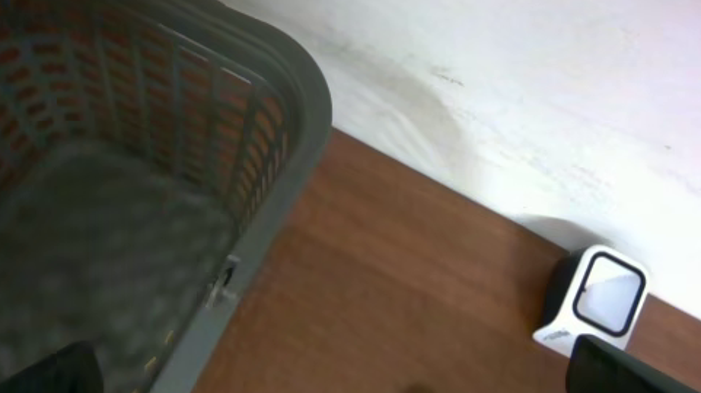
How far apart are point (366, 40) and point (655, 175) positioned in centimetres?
33.2

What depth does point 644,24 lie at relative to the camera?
37.5cm

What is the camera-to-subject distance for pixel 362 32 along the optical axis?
0.49 meters

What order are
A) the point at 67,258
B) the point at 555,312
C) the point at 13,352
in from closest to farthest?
the point at 13,352 → the point at 67,258 → the point at 555,312

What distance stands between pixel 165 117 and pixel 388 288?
0.32m

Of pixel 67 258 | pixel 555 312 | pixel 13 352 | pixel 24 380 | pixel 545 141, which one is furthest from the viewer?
pixel 555 312

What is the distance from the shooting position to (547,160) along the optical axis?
0.54 meters

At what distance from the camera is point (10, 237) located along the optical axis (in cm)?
46.0

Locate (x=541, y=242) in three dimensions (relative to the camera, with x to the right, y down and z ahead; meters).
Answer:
(0.262, 0.063, 0.656)

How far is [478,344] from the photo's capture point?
573mm

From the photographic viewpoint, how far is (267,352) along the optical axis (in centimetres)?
50.7

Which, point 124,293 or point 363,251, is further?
point 363,251

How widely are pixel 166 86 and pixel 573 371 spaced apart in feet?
1.25

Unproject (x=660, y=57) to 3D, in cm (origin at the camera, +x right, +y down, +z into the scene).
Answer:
(25.4, -11.4, 39.2)

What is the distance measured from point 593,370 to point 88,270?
1.614 ft

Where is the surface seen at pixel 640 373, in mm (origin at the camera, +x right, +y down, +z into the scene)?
(46, 28, 76)

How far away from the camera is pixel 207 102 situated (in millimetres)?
389

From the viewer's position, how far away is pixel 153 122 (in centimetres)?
45.1

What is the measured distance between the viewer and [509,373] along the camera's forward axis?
0.57 meters

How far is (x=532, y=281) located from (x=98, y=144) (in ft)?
1.83

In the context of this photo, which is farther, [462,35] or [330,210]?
[330,210]

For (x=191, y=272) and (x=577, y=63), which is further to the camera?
(x=191, y=272)

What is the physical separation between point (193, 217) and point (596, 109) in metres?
0.43
